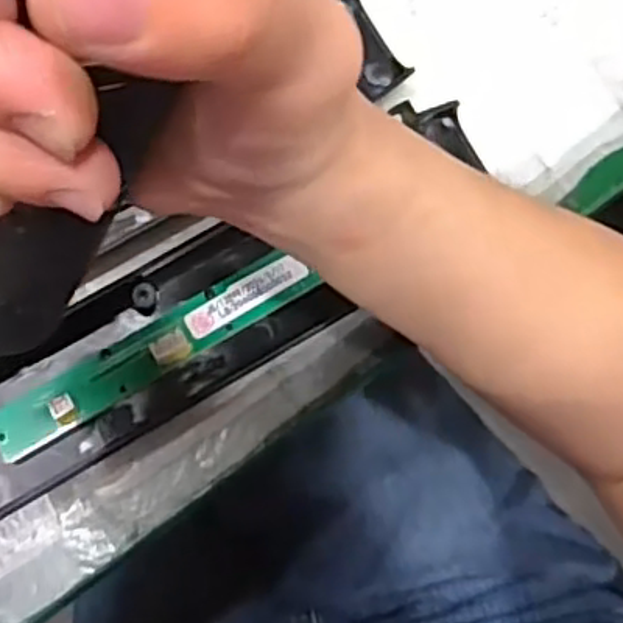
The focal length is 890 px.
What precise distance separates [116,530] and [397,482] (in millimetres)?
208

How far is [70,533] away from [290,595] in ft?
0.701

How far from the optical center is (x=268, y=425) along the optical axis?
0.338 m

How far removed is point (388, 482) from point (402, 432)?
0.027 m

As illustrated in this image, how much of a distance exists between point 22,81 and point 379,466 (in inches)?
15.44

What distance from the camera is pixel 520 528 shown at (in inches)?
20.71

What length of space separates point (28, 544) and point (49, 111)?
0.737 feet

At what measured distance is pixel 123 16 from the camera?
0.350 feet

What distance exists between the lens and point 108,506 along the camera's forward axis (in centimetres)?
32.5

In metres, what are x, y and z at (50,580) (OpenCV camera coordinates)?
(-0.092, 0.092, 0.318)

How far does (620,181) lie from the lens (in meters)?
0.369

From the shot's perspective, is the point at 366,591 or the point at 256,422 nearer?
the point at 256,422

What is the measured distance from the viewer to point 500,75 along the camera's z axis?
373 mm

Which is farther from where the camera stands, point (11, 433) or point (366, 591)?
point (366, 591)

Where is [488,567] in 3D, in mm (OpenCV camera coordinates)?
(86, 126, 495)

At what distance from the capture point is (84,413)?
0.316 meters

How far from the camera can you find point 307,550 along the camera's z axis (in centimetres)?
51.0

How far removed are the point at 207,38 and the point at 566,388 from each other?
0.209m

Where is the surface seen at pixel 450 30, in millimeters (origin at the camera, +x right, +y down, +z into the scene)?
(59, -119, 371)

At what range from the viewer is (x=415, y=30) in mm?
368
